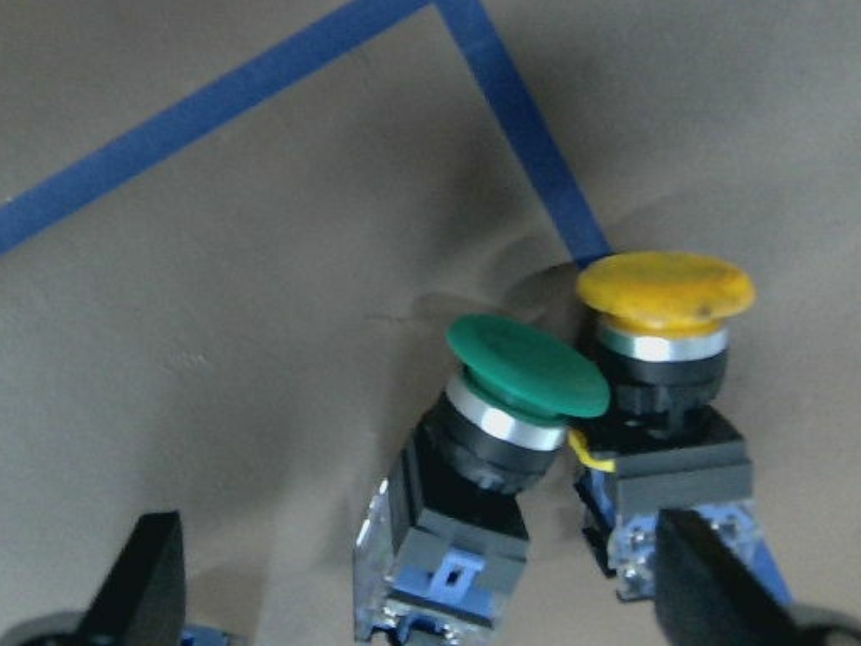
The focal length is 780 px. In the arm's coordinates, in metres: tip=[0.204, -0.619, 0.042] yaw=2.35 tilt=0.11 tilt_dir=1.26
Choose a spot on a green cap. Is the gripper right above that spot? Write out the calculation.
Green cap: pixel (522, 371)
Where the gripper would land: (415, 486)
Offset right in the picture ~ 0.021 m
Offset up in the picture ~ 0.030 m
Picture right, in the arm's axes = (cos(yaw), sin(yaw)) = (cos(2.35), sin(2.35)) = (-0.703, 0.711)
Picture up, in the arm's axes = (-sin(yaw), cos(yaw)) = (-0.711, -0.703)
Move = offset right * picture right + offset up * picture up = 0.021 * (-0.703, 0.711) + 0.030 * (-0.711, -0.703) = (-0.036, -0.006) m
Goal = tip + move = (0.204, -0.619) + (-0.036, -0.006) = (0.168, -0.625) m
Length of the move = sqrt((-0.036)**2 + (-0.006)**2) = 0.036 m
Lined up (within 0.02 m)? 0.036 >= 0.02, so no
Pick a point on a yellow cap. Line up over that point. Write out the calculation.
Yellow cap: pixel (650, 292)
Where the gripper would land: (415, 486)
Offset right in the picture ~ 0.051 m
Offset up in the picture ~ 0.043 m
Picture right, in the arm's axes = (cos(yaw), sin(yaw)) = (cos(2.35), sin(2.35)) = (-0.703, 0.711)
Picture up, in the arm's axes = (-sin(yaw), cos(yaw)) = (-0.711, -0.703)
Move = offset right * picture right + offset up * picture up = 0.051 * (-0.703, 0.711) + 0.043 * (-0.711, -0.703) = (-0.066, 0.006) m
Goal = tip + move = (0.204, -0.619) + (-0.066, 0.006) = (0.138, -0.613) m
Length of the move = sqrt((-0.066)**2 + 0.006**2) = 0.066 m
Lined up before the move (within 0.02 m)? 0.066 >= 0.02, so no
